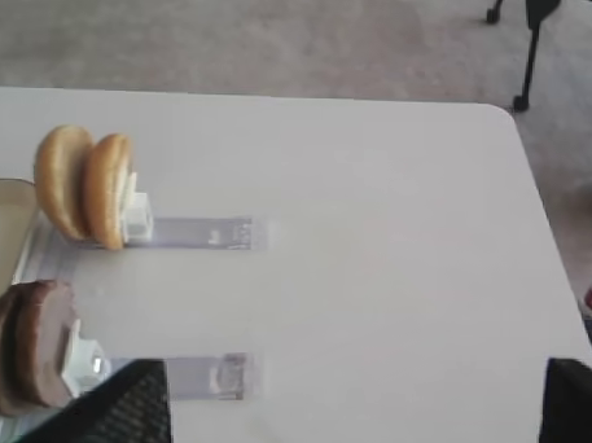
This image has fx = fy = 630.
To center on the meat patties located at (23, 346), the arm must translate left.
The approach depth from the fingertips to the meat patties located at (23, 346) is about 24.6 centimetres.
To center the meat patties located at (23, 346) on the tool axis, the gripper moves 20.5 centimetres left and 12.1 centimetres down.
